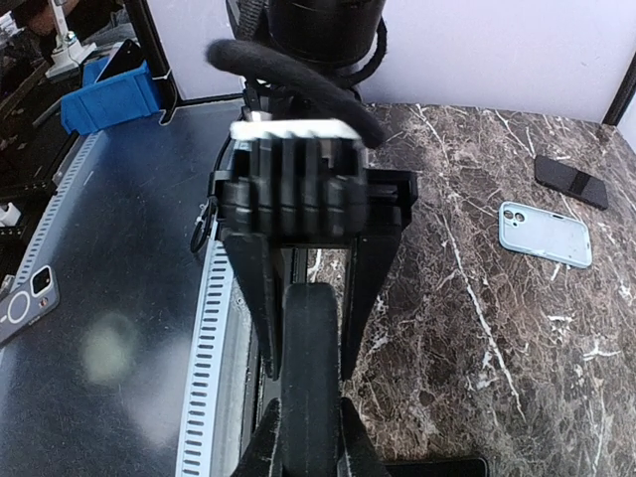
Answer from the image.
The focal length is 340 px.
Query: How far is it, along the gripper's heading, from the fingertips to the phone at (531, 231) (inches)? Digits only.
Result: 12.1
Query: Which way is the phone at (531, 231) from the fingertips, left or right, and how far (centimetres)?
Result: right 30.5
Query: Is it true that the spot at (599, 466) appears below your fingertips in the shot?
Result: yes
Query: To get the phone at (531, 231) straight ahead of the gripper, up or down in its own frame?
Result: down
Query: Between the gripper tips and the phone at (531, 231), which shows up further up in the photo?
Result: the phone at (531, 231)
